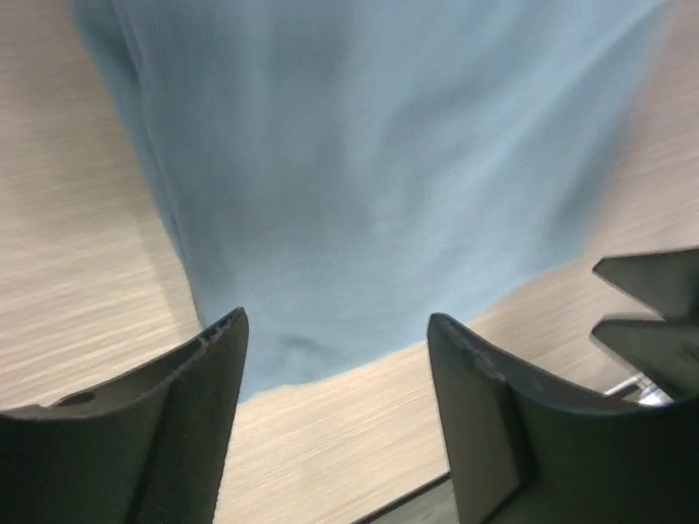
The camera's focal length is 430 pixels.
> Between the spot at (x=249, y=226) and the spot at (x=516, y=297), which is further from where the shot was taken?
the spot at (x=516, y=297)
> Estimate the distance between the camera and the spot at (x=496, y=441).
8.3 cm
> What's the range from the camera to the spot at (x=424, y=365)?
32.5 cm
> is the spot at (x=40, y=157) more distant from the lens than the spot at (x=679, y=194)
no
